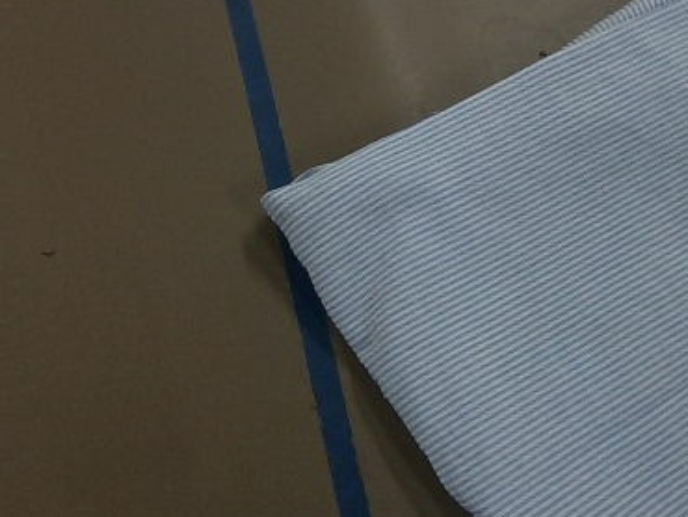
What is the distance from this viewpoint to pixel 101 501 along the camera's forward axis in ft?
0.976

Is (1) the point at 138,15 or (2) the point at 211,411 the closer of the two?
(2) the point at 211,411

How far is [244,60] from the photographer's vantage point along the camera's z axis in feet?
1.155

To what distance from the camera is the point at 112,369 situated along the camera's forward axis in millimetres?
311

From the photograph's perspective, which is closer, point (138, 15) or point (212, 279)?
point (212, 279)

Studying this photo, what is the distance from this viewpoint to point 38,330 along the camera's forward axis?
1.033 ft

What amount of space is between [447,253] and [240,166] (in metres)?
0.086

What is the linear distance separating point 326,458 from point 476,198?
0.113m

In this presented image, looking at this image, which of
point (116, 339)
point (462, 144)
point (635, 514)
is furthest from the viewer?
point (462, 144)

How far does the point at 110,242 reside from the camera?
32.6 cm

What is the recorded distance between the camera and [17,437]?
303 mm

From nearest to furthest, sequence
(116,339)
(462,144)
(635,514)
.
(635,514), (116,339), (462,144)

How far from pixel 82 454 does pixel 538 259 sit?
0.572 ft

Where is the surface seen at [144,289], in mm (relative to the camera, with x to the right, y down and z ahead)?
(-71, 11, 321)

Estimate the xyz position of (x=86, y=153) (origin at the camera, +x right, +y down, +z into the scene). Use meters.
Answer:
(-0.096, -0.040, 0.336)

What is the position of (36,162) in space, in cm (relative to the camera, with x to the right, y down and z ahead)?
(-11.4, -3.6, 33.5)

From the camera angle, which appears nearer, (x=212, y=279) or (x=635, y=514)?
(x=635, y=514)

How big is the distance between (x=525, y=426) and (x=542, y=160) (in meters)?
0.106

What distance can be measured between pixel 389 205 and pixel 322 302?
0.146 ft

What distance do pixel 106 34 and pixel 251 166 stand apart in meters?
0.082

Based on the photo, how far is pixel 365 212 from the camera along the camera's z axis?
324 mm

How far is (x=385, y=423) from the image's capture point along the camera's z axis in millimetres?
308

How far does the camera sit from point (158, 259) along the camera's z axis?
324 millimetres
